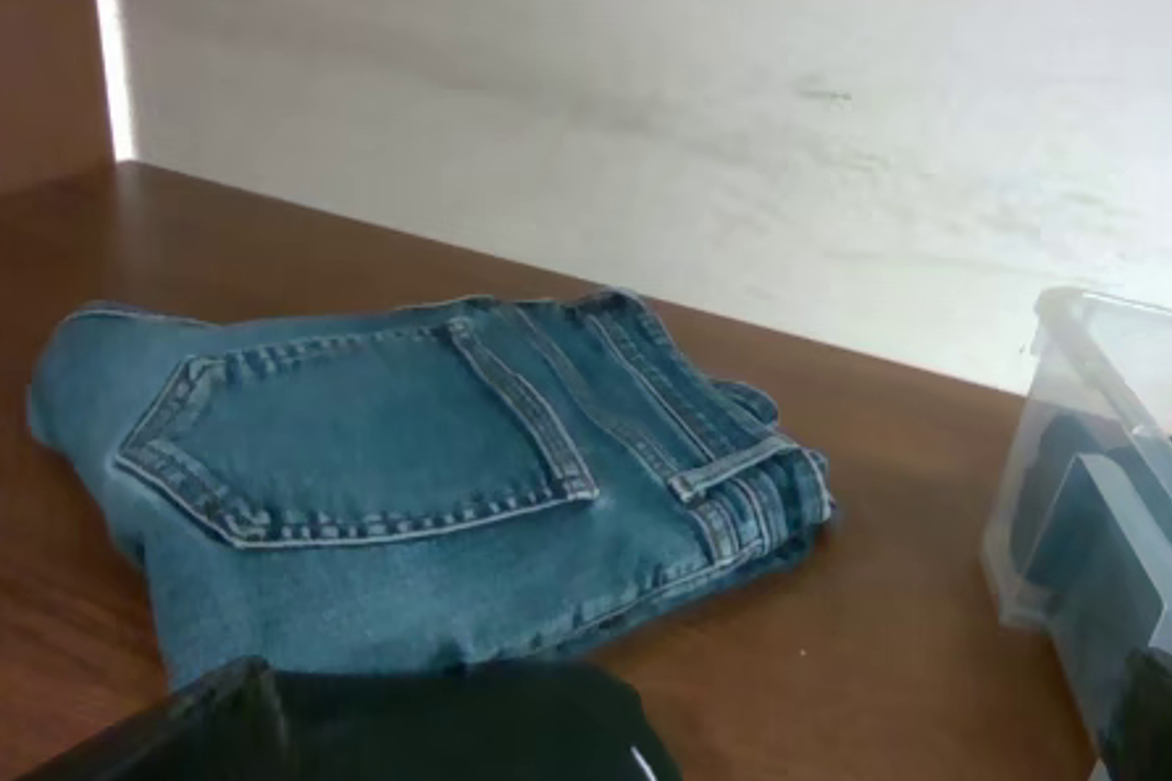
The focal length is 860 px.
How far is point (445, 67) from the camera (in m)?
0.601
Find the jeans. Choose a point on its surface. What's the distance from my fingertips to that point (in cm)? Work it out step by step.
Where the fingertips would meet: at (699, 698), depth ~ 9.5 cm
Jeans: at (427, 487), depth ~ 31.1 cm
Forward = object depth - fingertip depth = 31.1 - 9.5 = 21.6 cm
Right of the fingertips ~ -10.2 cm
Down from the fingertips ~ 0.0 cm
Distance = sqrt(forward**2 + right**2 + down**2) = sqrt(21.6**2 + (-10.2)**2 + 0.0**2) = 23.9 cm
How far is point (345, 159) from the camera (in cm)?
64.6
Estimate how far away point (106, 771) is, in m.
0.068
